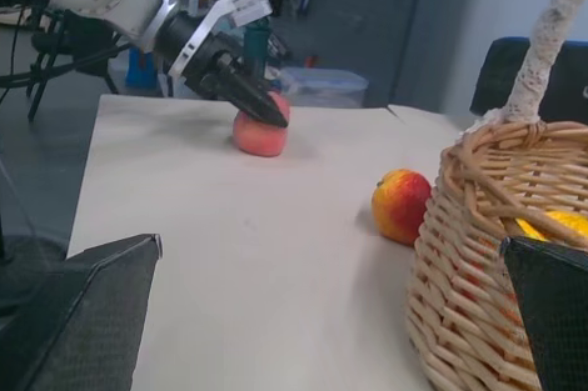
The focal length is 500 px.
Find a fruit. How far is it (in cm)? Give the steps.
Position in the image: (402, 191)
Edge pixels: (388, 237), (410, 170)
Size in pixels = √((410 − 388)² + (237 − 170)²) = 71 px
Physical size ≈ 5.2 cm
Depth = focal length × physical size ÷ size in pixels = 500 × 5.2 ÷ 71 = 36.6 cm
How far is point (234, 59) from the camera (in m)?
0.444
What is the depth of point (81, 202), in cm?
38.3
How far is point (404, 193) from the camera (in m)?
0.357
